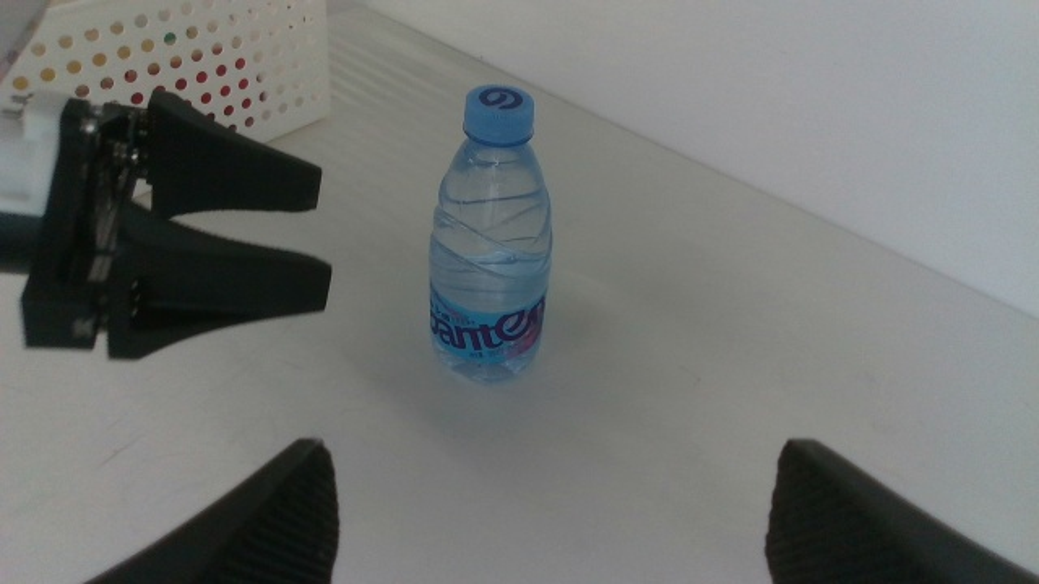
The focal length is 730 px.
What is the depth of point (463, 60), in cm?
72.1
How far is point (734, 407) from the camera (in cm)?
41.5
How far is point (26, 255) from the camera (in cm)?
24.2
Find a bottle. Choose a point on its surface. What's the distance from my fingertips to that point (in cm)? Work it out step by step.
Where the fingertips would meet: pixel (560, 487), depth ≈ 11.9 cm
Bottle: pixel (492, 216), depth ≈ 34.1 cm
Forward = object depth - fingertip depth = 34.1 - 11.9 = 22.2 cm
Right of the fingertips ≈ -1.9 cm
Down from the fingertips ≈ -6.6 cm
Total distance = √(forward² + right² + down²) = √(22.2² + (-1.9)² + (-6.6)²) = 23.2 cm
